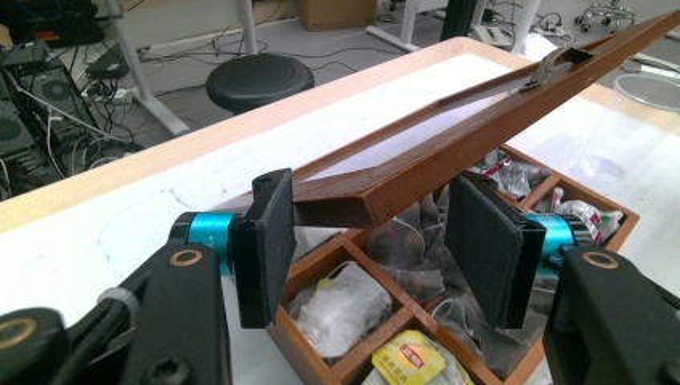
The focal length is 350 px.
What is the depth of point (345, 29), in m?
2.564
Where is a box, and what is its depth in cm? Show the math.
Location: (345, 16)
Edges: (299, 16), (374, 16)
Span in the image = 374 - 299 = 75 px
True span: about 56.6 cm
Distance from the camera = focal length * true span / span in the image = 350 * 56.6 / 75 = 264.1 cm
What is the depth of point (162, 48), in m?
2.164
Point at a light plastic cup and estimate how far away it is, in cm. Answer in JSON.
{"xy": [639, 119], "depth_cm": 32.0}
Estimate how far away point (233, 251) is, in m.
0.078
